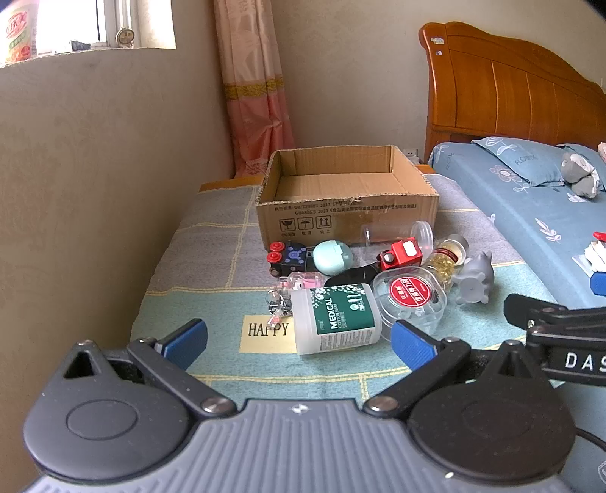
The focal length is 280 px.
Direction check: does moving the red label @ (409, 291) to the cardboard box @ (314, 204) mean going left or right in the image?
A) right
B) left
B) left
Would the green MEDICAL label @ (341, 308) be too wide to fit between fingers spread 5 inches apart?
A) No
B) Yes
A) No
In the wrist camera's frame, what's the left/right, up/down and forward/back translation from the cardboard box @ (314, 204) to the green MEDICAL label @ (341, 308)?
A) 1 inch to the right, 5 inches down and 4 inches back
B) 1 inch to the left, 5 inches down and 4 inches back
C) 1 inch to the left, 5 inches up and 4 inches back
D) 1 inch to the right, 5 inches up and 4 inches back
A) 1 inch to the right, 5 inches down and 4 inches back
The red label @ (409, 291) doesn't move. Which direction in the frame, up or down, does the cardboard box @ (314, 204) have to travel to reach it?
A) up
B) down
B) down
